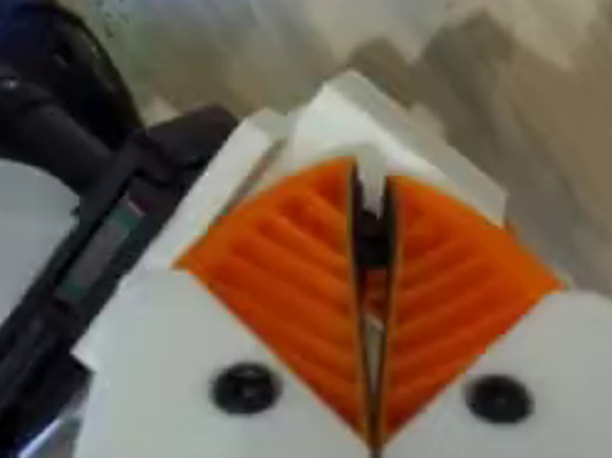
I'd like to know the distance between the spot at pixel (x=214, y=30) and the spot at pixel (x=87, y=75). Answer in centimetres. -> It comes to 5.9 centimetres.
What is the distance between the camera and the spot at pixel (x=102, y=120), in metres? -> 0.398 metres, roughly.
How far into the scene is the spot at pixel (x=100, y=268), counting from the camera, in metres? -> That's 0.210 metres.
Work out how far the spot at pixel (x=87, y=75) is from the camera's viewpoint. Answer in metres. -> The spot at pixel (x=87, y=75) sits about 0.395 metres away.
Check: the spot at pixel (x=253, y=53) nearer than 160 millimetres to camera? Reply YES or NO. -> NO.
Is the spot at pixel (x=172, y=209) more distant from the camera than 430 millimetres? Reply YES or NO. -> NO.
